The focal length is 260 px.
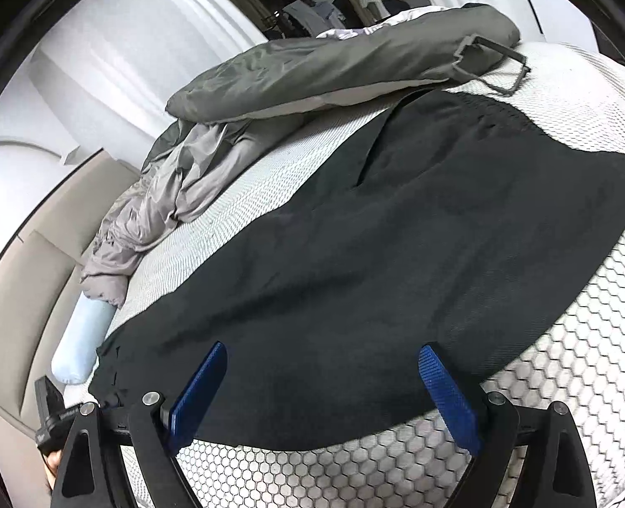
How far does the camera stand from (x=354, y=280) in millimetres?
193

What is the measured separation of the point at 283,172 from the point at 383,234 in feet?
1.18

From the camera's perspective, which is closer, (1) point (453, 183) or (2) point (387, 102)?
(1) point (453, 183)

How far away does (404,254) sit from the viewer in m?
0.18

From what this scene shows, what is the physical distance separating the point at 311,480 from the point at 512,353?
0.462ft

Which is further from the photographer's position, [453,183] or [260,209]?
[260,209]

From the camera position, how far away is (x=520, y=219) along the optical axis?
0.429 ft

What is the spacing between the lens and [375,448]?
11.3cm

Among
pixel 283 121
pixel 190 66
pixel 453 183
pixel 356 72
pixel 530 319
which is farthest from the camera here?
pixel 190 66

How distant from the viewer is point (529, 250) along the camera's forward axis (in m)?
0.12

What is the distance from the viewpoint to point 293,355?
0.604ft

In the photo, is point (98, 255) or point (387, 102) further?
point (98, 255)

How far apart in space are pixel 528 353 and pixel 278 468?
0.565ft

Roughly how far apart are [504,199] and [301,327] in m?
0.18

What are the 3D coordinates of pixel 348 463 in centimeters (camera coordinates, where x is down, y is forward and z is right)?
(12.2, 11.4, 2.1)

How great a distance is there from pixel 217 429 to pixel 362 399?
13.4cm

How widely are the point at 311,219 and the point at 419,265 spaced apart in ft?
0.45

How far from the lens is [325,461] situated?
0.399 feet

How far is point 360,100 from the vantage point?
0.46 metres

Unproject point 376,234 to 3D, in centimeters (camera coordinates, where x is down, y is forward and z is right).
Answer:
(-1.6, 20.4, 5.2)

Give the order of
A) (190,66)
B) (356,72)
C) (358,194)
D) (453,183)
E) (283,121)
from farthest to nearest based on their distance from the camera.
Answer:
(190,66)
(283,121)
(356,72)
(358,194)
(453,183)

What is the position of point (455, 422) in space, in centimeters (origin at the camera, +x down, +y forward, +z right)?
(5.6, 6.4, 4.9)

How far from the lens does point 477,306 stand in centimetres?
12.5
